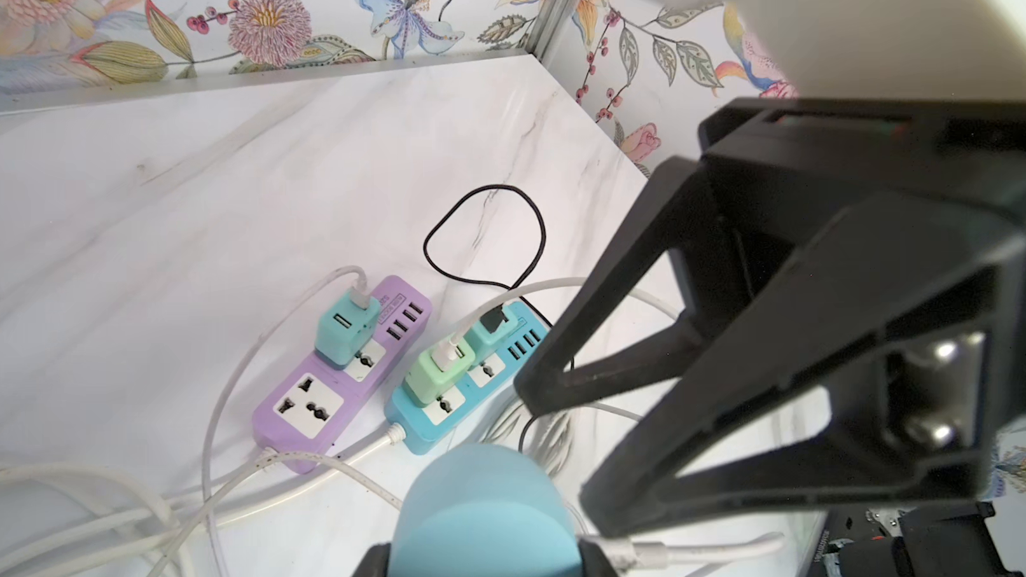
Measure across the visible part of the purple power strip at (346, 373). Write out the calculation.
Actual size ≈ 15.8 cm
Edges: (273, 448), (423, 296)
Apparent size = √((423 - 273)² + (448 - 296)²) = 214 px
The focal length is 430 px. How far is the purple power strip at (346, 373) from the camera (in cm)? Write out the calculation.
Distance = focal length × actual size / apparent size = 430 × 15.8 / 214 = 31.7 cm
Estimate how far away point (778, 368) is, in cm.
7.3
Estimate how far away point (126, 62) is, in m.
0.41
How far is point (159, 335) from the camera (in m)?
0.31
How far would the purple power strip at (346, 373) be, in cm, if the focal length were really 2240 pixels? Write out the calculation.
Distance = focal length × actual size / apparent size = 2240 × 15.8 / 214 = 165.4 cm
